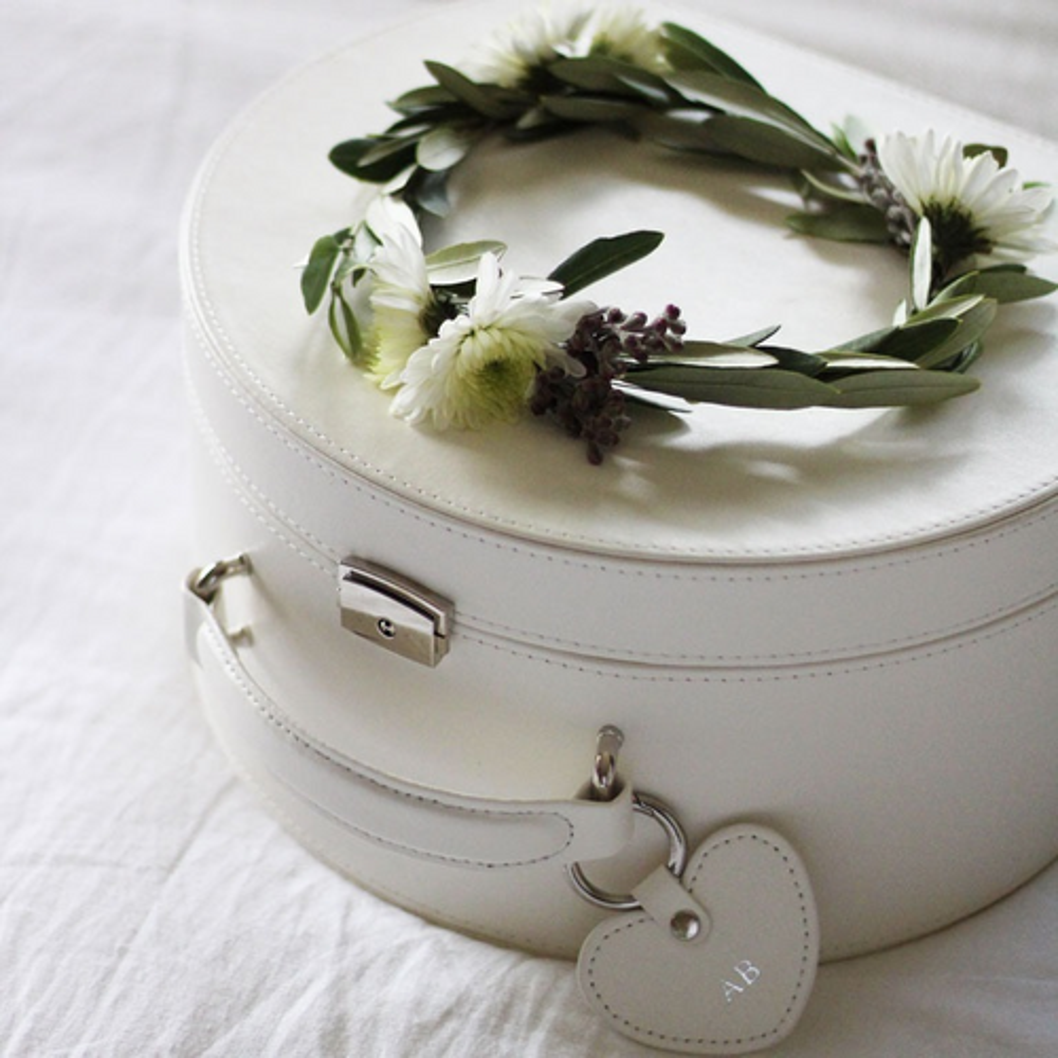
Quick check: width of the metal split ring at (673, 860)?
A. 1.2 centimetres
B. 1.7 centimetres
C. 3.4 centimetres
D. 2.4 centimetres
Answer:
C
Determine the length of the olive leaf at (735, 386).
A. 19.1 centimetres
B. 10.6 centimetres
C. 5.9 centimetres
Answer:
C
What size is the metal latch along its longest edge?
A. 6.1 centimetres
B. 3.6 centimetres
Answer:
B
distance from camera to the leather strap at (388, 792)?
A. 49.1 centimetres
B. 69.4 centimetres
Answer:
B
